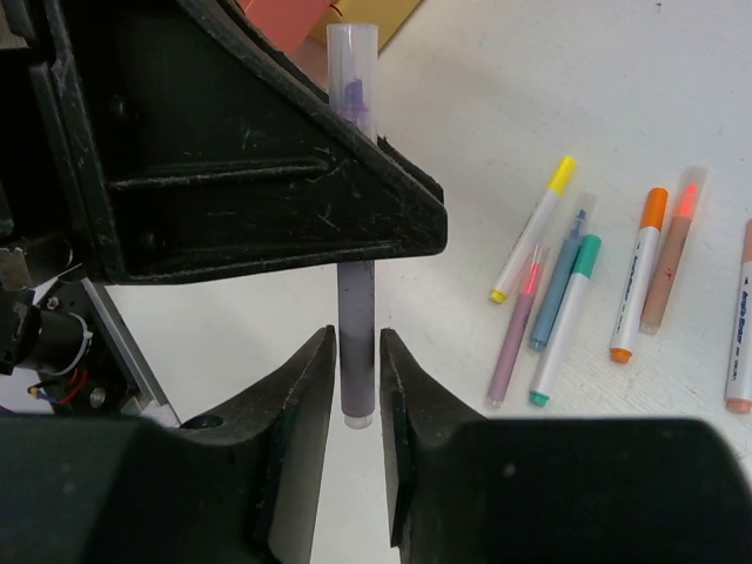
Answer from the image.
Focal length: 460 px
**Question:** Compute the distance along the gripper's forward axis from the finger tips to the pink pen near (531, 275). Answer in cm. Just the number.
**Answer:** 13.4

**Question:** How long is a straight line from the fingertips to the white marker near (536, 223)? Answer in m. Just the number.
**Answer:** 0.238

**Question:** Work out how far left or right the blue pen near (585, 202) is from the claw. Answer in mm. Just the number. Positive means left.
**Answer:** -157

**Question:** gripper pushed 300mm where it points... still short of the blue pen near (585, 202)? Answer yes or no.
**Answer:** No

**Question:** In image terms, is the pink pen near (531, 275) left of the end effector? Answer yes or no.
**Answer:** No

